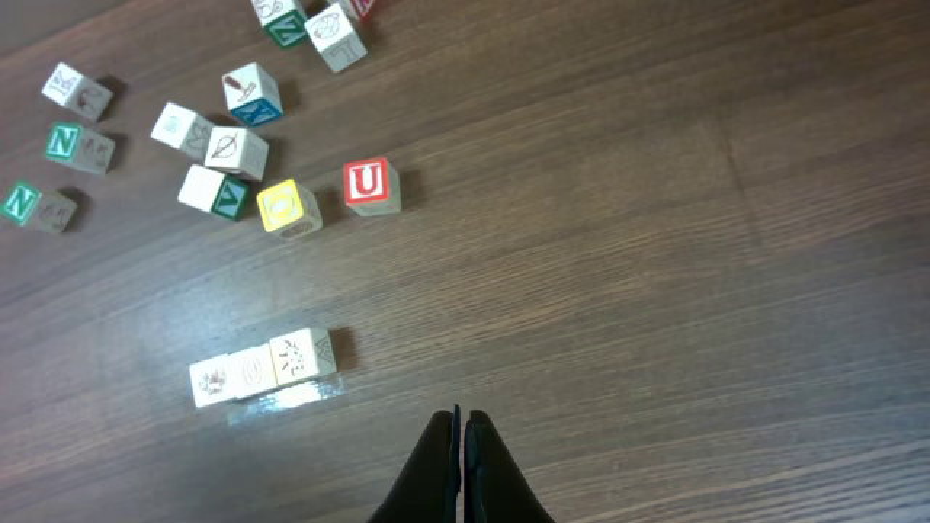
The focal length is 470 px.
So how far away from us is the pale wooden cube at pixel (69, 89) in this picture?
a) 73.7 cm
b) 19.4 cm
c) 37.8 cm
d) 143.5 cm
c) 37.8 cm
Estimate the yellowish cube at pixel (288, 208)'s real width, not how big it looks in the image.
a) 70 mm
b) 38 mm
b) 38 mm
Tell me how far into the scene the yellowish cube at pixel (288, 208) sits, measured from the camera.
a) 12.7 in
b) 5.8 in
a) 12.7 in
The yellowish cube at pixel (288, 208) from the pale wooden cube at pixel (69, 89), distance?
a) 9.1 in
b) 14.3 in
a) 9.1 in
